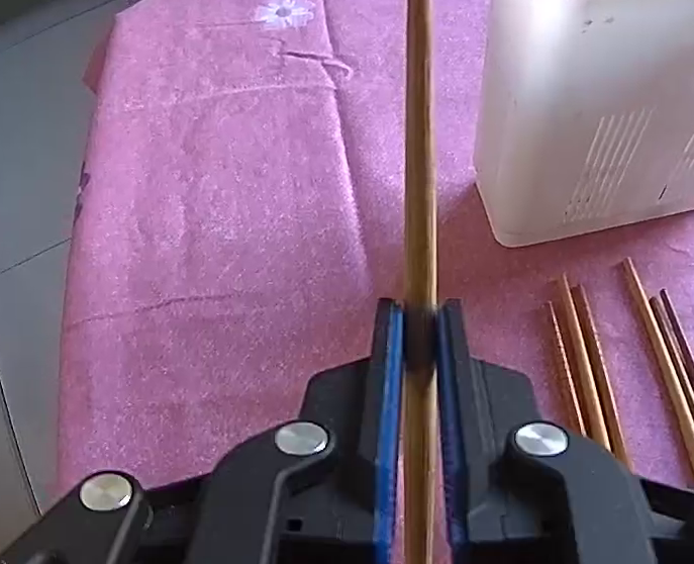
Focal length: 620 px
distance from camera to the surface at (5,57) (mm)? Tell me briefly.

Around 1500 mm.

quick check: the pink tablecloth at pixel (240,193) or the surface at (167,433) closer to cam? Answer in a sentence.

The surface at (167,433) is closest.

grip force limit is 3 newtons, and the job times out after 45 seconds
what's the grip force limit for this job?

3 newtons

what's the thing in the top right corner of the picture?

a white plastic container

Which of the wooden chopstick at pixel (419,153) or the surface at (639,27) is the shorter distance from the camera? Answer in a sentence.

Pretty sure it's the wooden chopstick at pixel (419,153).

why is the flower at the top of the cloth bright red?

it isn't red, it's whitish

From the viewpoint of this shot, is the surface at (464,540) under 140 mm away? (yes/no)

Yes

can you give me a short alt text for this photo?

a black gripper holds a wooden stick over a table covered with a pink cloth.

